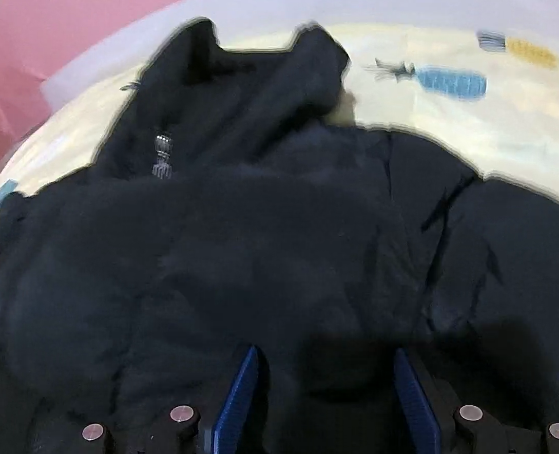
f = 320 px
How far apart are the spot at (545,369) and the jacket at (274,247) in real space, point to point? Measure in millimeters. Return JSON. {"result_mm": 114}
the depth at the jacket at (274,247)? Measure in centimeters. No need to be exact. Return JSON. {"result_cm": 13}
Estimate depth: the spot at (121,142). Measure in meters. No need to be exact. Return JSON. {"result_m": 0.27}
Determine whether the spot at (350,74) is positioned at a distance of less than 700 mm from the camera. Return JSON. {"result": true}
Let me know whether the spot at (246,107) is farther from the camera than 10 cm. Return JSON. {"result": true}
